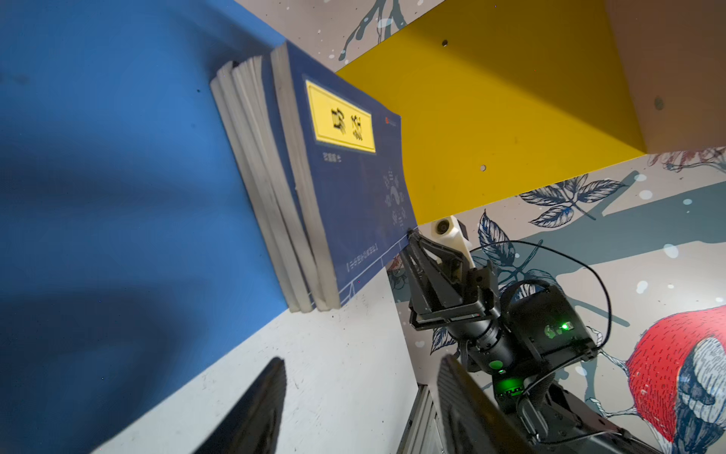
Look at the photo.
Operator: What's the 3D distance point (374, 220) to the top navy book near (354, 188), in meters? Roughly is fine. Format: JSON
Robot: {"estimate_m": 0.03}
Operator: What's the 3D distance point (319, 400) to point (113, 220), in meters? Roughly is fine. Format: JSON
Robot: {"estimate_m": 0.33}
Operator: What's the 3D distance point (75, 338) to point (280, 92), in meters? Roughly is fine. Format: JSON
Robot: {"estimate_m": 0.12}
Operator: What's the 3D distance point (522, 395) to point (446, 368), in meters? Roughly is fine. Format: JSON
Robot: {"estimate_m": 0.27}
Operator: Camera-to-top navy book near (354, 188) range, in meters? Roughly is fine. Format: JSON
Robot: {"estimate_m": 0.17}
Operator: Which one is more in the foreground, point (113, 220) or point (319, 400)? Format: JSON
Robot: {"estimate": "point (113, 220)"}
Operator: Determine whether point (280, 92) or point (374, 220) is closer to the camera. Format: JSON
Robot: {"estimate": "point (280, 92)"}
